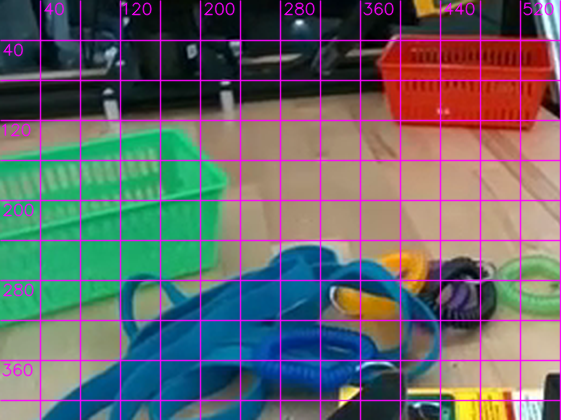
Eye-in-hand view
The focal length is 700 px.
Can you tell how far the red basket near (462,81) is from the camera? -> 58.5cm
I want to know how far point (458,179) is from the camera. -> 51.0cm
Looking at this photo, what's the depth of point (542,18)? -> 61.4cm
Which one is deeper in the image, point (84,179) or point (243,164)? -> point (243,164)
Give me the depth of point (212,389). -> 31.4cm
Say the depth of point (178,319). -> 32.9cm
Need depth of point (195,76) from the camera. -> 69.0cm
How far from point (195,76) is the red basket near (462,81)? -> 25.2cm
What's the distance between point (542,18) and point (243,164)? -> 30.1cm
